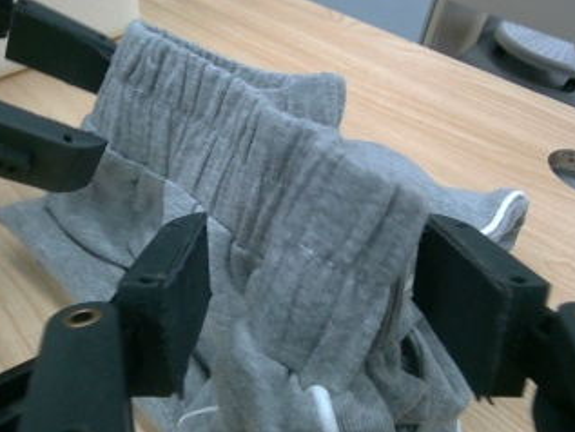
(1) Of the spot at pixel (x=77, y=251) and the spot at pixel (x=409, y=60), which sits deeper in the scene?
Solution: spot at pixel (x=409, y=60)
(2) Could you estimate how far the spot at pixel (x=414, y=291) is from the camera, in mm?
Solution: 98
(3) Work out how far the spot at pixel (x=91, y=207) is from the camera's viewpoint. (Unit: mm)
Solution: 164
